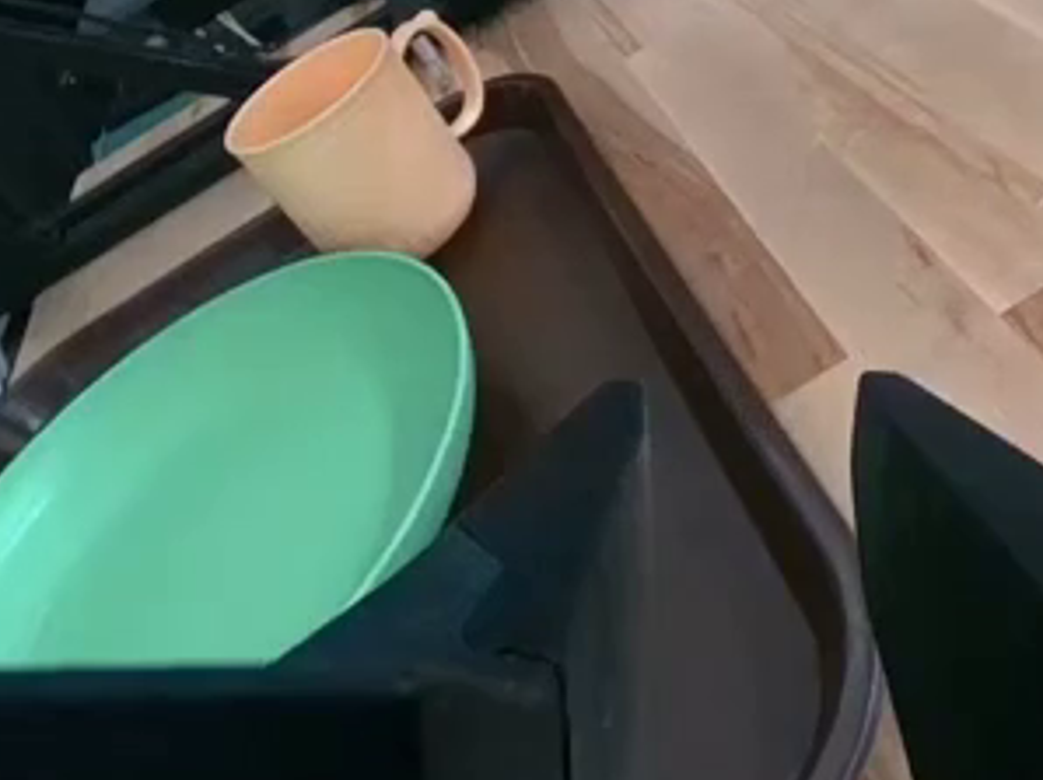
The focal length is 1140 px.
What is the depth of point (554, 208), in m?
0.512
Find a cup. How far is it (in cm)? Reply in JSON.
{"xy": [341, 134], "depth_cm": 48.1}
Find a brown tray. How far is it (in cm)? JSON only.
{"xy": [750, 683], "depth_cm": 29.0}
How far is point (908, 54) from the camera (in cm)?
47.8
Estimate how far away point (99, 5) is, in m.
1.107
